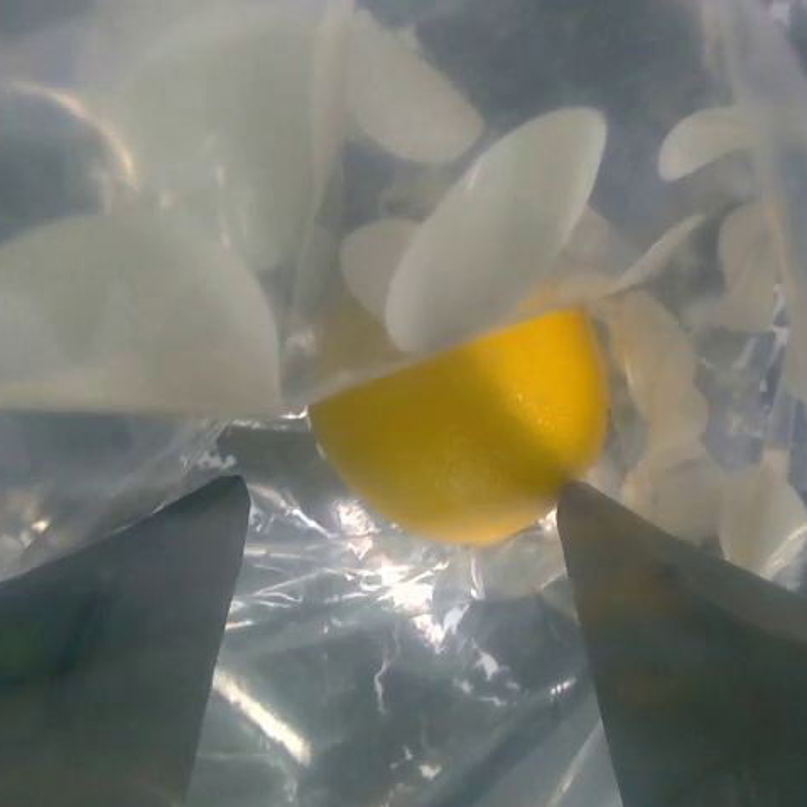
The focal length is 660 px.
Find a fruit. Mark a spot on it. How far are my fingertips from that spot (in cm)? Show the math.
Where the fingertips would meet: at (402, 497), depth ≈ 14.9 cm
Fruit: at (460, 446), depth ≈ 13.1 cm
Forward = object depth - fingertip depth = 13.1 - 14.9 = -1.8 cm
Right of the fingertips ≈ 1.2 cm
Down from the fingertips ≈ -1.2 cm
Distance = sqrt(forward^2 + right^2 + down^2) = sqrt((-1.8)^2 + 1.2^2 + (-1.2)^2) = 2.5 cm
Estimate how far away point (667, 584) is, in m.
0.09
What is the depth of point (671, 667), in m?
0.09
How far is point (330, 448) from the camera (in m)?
0.14
